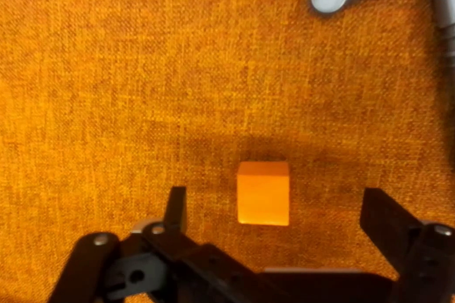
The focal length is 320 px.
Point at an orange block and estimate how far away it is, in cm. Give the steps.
Position in the image: (263, 193)
Opposite edges: (263, 161), (263, 225)
Size in pixels = 225 - 161 = 64 px
Physical size ≈ 3.2 cm
Distance = focal length * physical size / size in pixels = 320 * 3.2 / 64 = 16.0 cm
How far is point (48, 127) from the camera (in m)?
0.190
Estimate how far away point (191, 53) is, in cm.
16.5
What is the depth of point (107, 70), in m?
0.175
